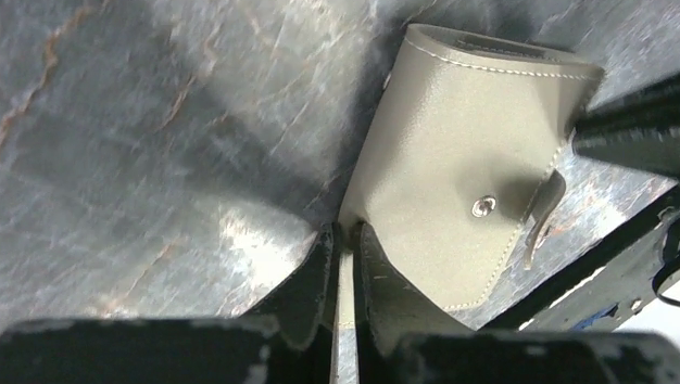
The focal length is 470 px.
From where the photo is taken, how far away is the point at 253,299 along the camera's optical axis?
16.4 centimetres

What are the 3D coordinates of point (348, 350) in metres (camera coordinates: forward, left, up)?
(0.124, -0.002, -0.042)

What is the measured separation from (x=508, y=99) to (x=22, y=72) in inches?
4.57

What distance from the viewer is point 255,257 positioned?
15.1 cm

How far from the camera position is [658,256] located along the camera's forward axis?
1.036 ft

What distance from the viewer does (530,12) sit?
0.455 feet

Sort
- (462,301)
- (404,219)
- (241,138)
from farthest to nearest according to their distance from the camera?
1. (462,301)
2. (404,219)
3. (241,138)

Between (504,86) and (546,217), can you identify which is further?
(546,217)

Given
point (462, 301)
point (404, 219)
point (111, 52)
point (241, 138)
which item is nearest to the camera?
point (111, 52)

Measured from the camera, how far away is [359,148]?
14.2 centimetres

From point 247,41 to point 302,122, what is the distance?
0.091 ft

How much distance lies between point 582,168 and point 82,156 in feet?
0.638

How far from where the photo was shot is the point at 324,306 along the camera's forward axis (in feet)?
0.285

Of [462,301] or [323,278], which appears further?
[462,301]

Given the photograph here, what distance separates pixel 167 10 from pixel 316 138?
0.052 metres

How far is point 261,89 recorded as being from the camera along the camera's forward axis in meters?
0.116

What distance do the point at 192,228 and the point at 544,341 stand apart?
4.53 inches

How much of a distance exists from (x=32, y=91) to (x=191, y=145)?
35 millimetres

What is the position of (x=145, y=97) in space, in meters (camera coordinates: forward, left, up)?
(0.106, 0.044, 0.021)

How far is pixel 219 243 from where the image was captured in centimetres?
14.1

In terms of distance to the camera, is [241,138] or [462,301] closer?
[241,138]

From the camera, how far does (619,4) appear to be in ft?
0.502

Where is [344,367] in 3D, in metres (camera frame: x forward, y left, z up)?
(0.127, -0.001, -0.047)
